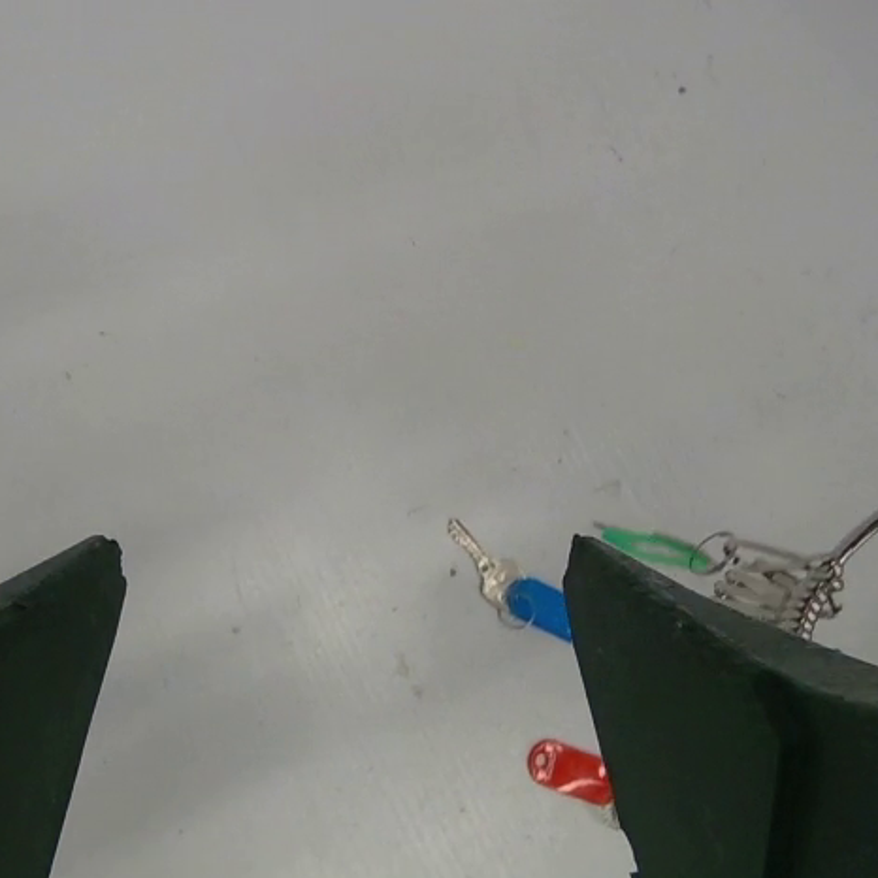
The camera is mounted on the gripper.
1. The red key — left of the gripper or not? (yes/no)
no
